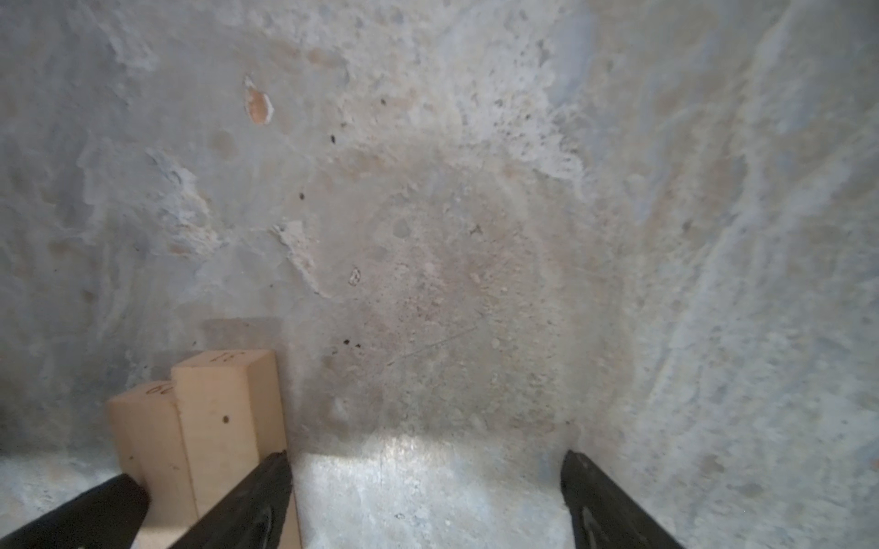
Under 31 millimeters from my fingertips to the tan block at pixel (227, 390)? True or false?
false

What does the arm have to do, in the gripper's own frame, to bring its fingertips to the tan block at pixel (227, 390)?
left 56 millimeters, up 24 millimeters and forward 8 millimeters

